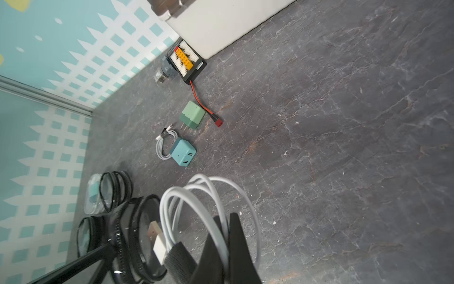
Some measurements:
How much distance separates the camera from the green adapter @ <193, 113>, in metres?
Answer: Estimated at 0.331 metres.
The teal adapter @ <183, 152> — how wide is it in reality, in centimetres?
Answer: I'd say 4.9 centimetres.
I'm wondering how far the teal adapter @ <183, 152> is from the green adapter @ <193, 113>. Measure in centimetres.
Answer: Somewhere around 7.6 centimetres.
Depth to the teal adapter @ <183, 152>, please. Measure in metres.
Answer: The depth is 0.318 metres.
